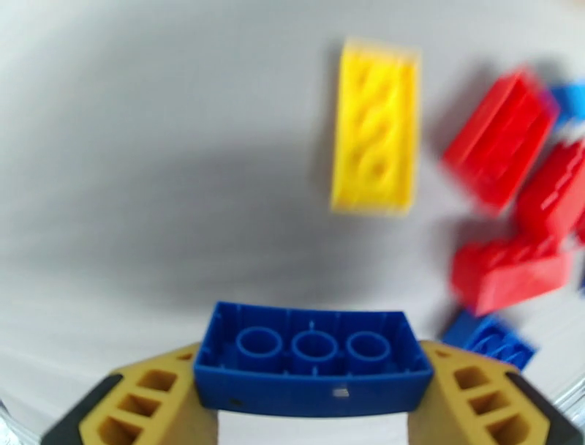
I'm checking: pixel (299, 31) further than 8 cm from the camera?
1: Yes 2: No

1: Yes

Guess how far pixel (135, 297) is from the lens.
1: 13 cm 2: 7 cm

1: 13 cm

How far from the camera would you say the blue brick at (314, 359) is?
1: 5 cm 2: 7 cm

2: 7 cm

What distance is pixel (284, 328) from the camera at?
1: 68 cm 2: 9 cm 3: 35 cm 4: 18 cm

2: 9 cm

What depth does the camera see pixel (199, 170) at?
1: 6 cm 2: 12 cm 3: 26 cm

2: 12 cm

